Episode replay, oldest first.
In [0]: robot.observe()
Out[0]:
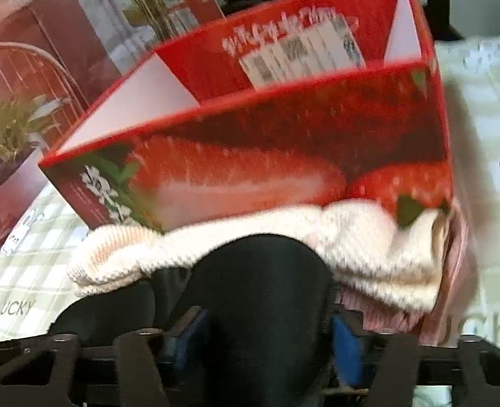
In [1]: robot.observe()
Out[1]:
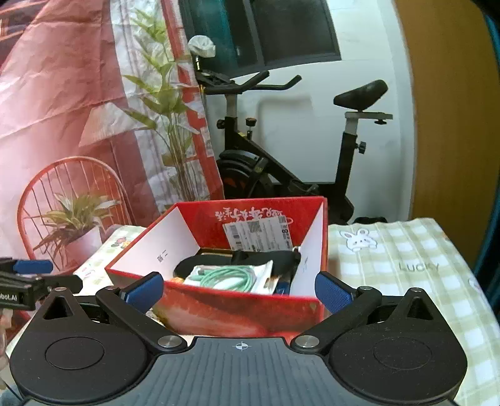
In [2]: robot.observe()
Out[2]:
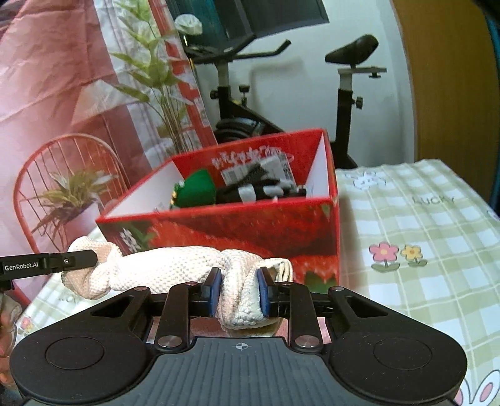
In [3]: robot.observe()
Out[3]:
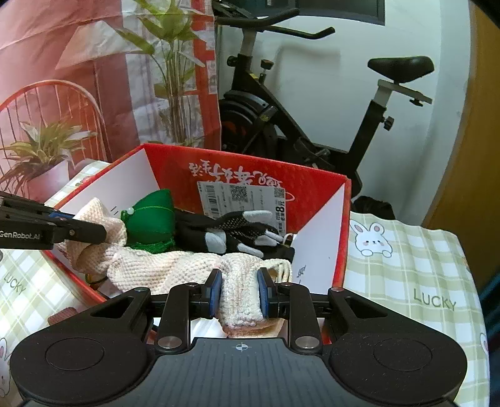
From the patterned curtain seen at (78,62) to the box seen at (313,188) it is 67.2 cm.
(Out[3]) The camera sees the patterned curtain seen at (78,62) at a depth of 41.5 cm.
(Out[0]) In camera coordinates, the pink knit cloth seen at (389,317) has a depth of 17.5 cm.
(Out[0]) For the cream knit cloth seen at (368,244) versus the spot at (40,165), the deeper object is the spot at (40,165).
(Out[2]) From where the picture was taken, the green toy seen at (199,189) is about 32.5 cm away.
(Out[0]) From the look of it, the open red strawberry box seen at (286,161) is 21.6 cm from the camera.
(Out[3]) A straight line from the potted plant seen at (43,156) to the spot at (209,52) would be 70.8 cm long.
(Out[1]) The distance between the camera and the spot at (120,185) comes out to 74.4 cm.
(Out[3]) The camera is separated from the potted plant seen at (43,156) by 45.7 cm.
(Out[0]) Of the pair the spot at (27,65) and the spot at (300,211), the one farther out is the spot at (27,65).
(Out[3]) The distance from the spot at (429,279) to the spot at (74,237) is 45.6 cm.
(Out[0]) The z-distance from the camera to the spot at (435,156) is 18.4 cm.
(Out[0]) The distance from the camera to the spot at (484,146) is 27.3 cm.
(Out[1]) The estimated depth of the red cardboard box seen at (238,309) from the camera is 23.7 cm.
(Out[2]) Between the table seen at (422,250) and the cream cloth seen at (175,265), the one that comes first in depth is the cream cloth.
